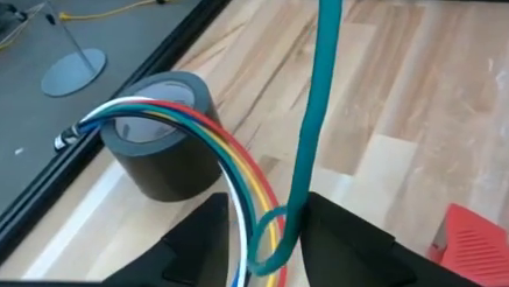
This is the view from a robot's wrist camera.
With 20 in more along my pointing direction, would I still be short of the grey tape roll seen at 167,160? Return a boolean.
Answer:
False
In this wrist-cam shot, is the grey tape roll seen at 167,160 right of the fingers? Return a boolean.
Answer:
False
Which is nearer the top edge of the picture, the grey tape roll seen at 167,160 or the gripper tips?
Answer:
The grey tape roll seen at 167,160
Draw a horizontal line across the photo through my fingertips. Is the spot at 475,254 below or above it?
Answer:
Below
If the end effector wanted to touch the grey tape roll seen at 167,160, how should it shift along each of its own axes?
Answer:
Left by 2.2 in; down by 2.5 in; forward by 7.8 in
